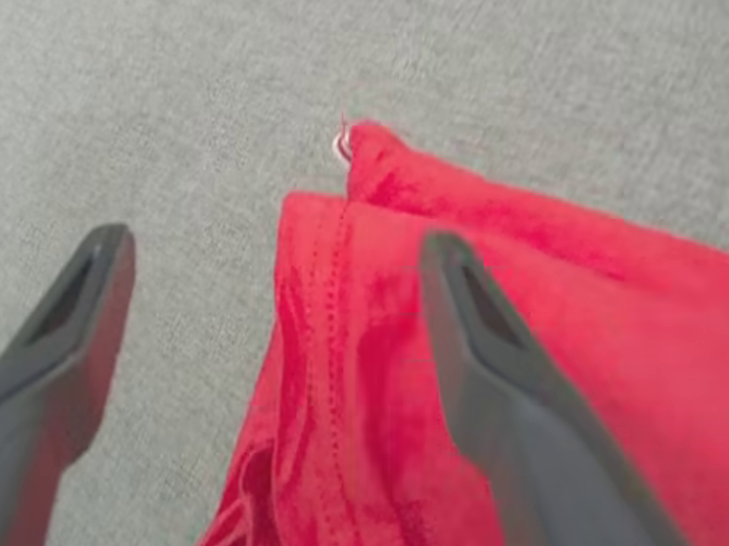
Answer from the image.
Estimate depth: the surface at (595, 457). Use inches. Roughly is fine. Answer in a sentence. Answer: The camera sees the surface at (595, 457) at a depth of 3 in.
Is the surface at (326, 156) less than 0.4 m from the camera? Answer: yes
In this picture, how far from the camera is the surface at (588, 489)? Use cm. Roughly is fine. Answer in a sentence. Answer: The surface at (588, 489) has a depth from the camera of 7 cm.
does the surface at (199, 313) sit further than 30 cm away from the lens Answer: no
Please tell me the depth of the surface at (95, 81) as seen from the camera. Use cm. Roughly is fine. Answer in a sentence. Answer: In camera coordinates, the surface at (95, 81) has a depth of 29 cm.
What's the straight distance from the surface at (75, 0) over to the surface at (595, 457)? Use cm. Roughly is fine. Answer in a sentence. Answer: The direct distance between the surface at (75, 0) and the surface at (595, 457) works out to 33 cm.
